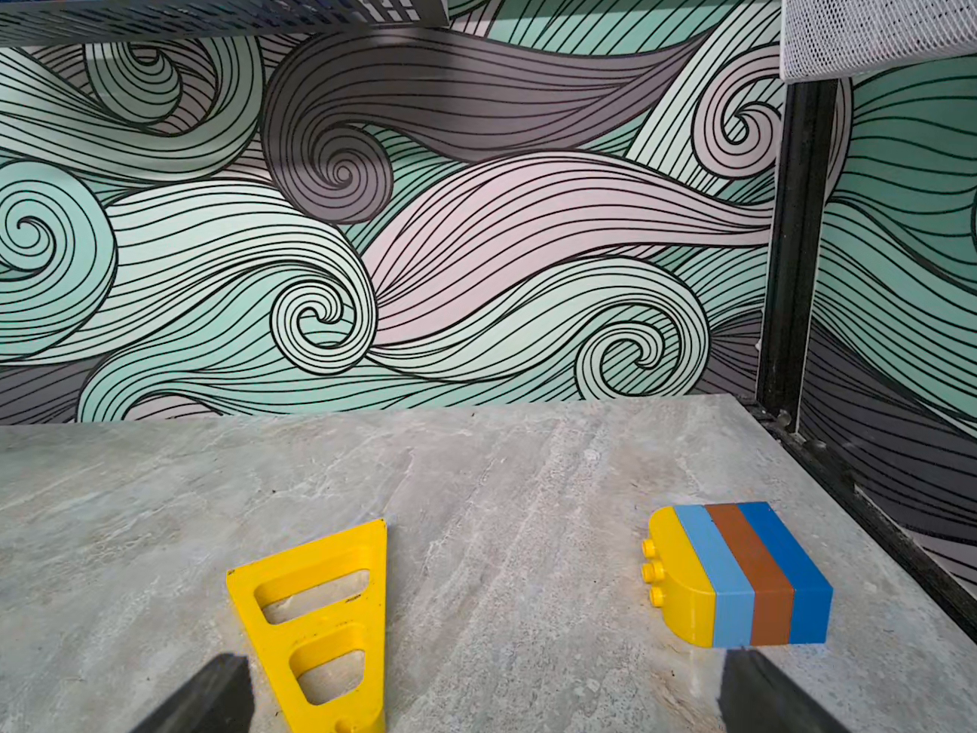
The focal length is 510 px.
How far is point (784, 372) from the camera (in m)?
0.490
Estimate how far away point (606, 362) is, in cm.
54.6
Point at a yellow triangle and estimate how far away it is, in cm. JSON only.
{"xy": [338, 630], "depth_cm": 24.1}
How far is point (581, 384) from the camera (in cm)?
54.6
